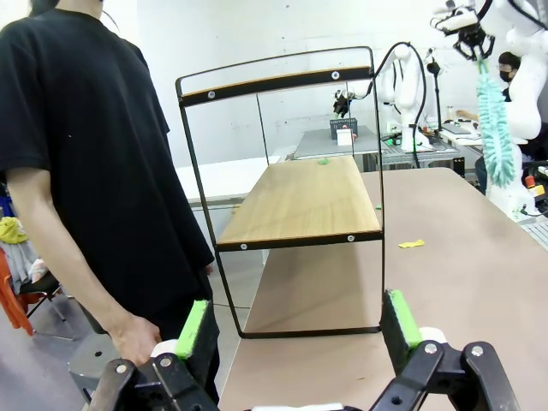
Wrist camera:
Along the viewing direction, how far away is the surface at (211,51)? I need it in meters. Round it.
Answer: 3.00 meters
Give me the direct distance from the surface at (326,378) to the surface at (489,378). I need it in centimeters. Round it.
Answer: 31 centimeters
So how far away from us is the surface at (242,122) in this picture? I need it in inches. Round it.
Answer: 139 inches
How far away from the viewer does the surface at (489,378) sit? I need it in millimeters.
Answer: 68 millimeters
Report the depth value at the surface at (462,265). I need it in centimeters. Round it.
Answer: 50 centimeters
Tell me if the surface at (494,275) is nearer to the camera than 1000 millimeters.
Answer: Yep
